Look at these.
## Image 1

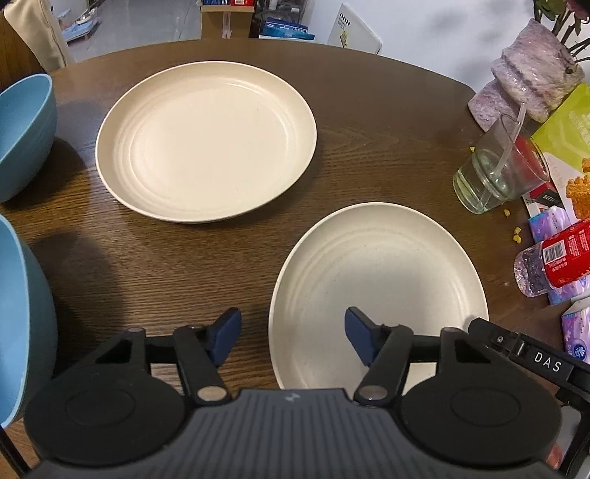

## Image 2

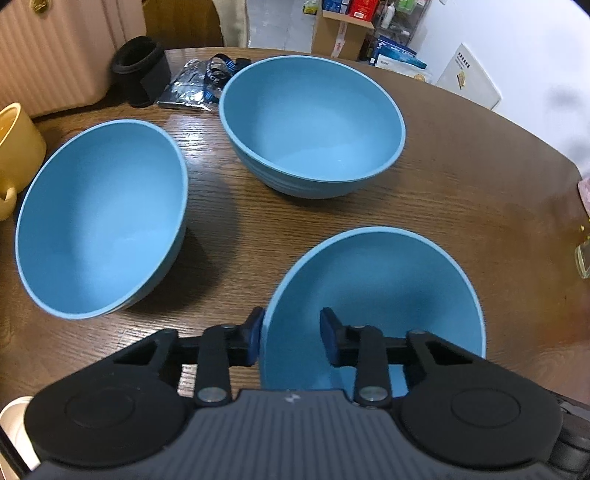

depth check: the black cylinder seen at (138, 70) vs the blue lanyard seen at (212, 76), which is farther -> the blue lanyard
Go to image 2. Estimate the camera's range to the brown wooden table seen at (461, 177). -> 29cm
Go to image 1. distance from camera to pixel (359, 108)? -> 30cm
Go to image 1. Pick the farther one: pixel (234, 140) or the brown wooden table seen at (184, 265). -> pixel (234, 140)
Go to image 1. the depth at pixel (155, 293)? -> 18cm
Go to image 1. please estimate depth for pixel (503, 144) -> 20cm
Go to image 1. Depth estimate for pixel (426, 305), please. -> 21cm
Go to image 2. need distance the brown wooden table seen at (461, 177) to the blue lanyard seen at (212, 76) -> 32cm
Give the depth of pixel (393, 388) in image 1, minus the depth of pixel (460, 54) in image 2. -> -81cm
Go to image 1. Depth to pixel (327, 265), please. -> 20cm
